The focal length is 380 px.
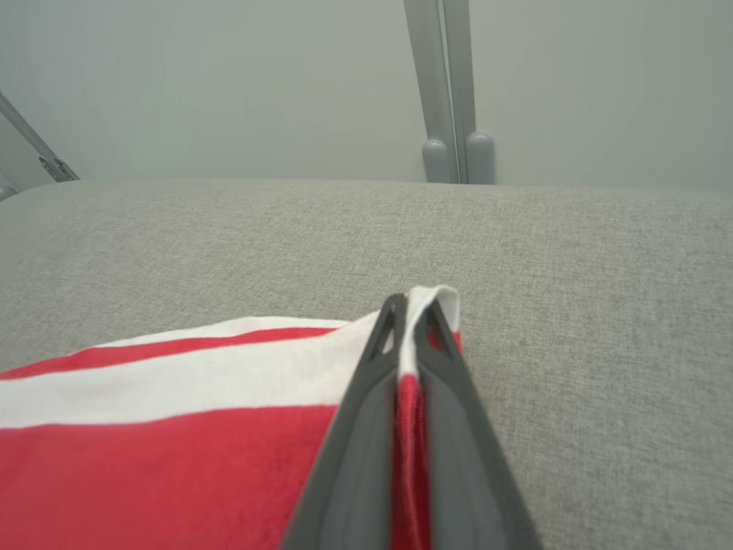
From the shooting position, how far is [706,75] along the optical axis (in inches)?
14.33

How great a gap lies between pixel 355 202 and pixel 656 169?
43.8cm

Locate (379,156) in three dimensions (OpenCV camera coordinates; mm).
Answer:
(23, -191, 608)

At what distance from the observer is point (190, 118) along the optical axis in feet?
2.318

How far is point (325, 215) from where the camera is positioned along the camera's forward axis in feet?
0.861

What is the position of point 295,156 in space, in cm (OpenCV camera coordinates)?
(-12.3, -20.9, 67.9)

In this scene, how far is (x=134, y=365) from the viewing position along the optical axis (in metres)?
0.178

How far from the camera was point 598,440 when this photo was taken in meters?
0.120

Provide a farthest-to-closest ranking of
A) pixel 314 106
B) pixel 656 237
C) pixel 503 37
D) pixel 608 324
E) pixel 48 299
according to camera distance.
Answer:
pixel 314 106, pixel 503 37, pixel 48 299, pixel 656 237, pixel 608 324

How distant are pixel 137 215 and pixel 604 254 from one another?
0.350 m

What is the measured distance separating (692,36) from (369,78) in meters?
0.370

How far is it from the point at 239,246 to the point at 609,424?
223 mm

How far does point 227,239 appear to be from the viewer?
0.265m

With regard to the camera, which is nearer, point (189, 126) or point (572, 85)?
point (572, 85)

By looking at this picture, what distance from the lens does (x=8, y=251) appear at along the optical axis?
13.52 inches

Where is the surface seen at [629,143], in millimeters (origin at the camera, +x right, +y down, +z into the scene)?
(334, -168, 448)

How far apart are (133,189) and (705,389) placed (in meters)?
0.463

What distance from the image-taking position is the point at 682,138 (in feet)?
1.371

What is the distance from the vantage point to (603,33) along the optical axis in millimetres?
379

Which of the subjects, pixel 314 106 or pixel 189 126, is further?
pixel 189 126

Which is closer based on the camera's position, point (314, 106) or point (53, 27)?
point (314, 106)

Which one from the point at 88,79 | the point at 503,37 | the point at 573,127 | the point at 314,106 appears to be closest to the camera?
the point at 503,37

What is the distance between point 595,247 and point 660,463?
0.342 ft
